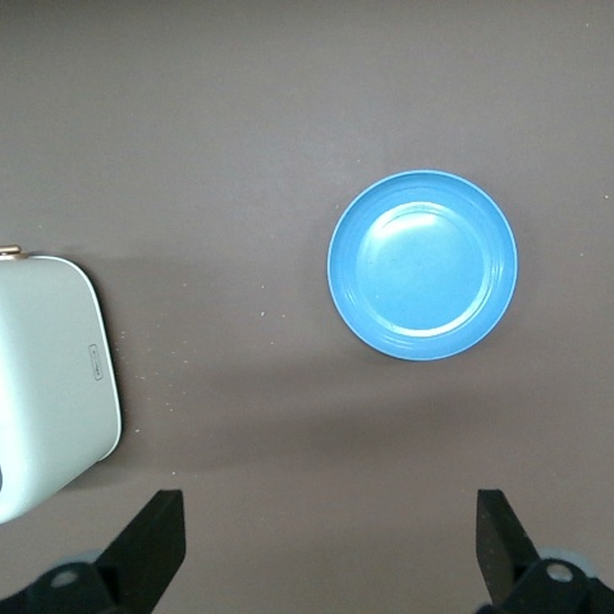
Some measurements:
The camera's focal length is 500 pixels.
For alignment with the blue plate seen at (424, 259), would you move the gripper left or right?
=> right
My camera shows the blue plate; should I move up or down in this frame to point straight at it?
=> up
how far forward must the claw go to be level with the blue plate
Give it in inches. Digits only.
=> 14.9
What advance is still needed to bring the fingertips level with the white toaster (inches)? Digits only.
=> 9.7
